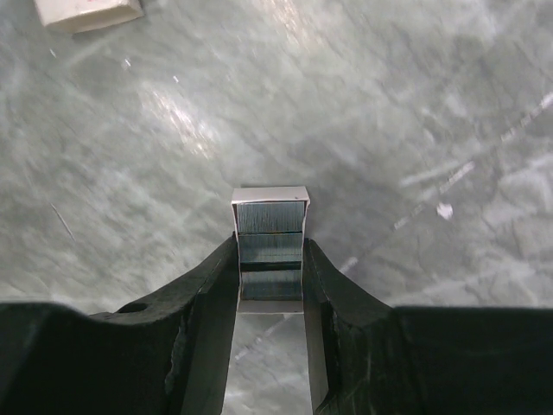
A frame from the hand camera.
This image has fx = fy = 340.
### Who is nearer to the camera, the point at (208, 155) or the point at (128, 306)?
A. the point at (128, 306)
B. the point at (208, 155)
A

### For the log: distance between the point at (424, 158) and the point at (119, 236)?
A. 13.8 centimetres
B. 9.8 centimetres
A

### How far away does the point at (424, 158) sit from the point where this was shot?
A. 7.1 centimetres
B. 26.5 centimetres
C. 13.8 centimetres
C

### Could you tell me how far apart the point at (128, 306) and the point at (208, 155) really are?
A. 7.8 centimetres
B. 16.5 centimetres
A

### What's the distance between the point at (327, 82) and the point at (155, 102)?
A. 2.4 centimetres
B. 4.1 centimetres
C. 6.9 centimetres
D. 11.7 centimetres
C

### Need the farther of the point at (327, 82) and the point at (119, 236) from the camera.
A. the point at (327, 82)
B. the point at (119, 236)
B

